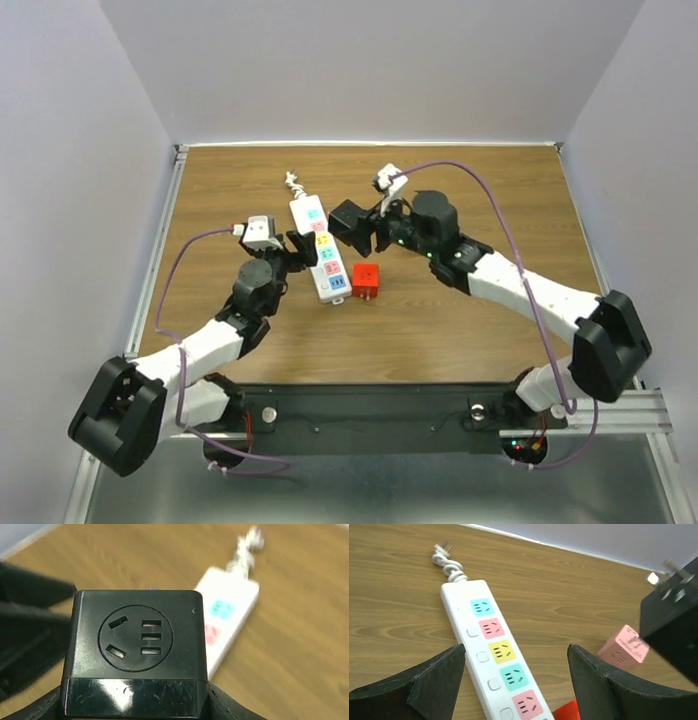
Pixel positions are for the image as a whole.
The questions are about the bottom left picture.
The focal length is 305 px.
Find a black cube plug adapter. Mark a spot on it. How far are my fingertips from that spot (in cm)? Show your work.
Where the fingertips would meet: pixel (136, 688), depth ≈ 14.9 cm
Black cube plug adapter: pixel (135, 654), depth ≈ 12.5 cm
Forward = object depth - fingertip depth = 12.5 - 14.9 = -2.4 cm
Right of the fingertips ≈ 0.0 cm
Down from the fingertips ≈ -1.7 cm
Distance = √(forward² + right² + down²) = √((-2.4)² + 0.0² + (-1.7)²) = 2.9 cm
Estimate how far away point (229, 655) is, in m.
0.400
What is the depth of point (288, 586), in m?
0.437
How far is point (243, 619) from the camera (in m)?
0.405
